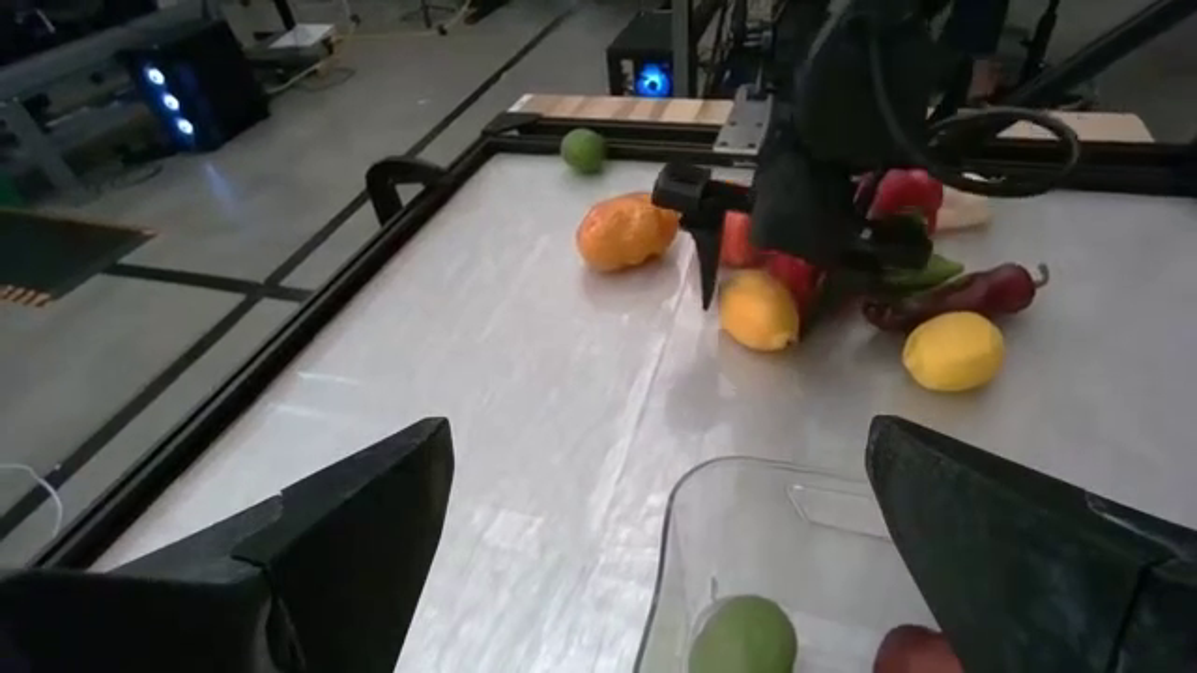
Can the hand, opened 10 cm, get around the yellow lemon at (x=758, y=311)? (yes/no)
Answer: yes
Camera distance of the yellow lemon at (x=758, y=311)?
Answer: about 42.7 cm
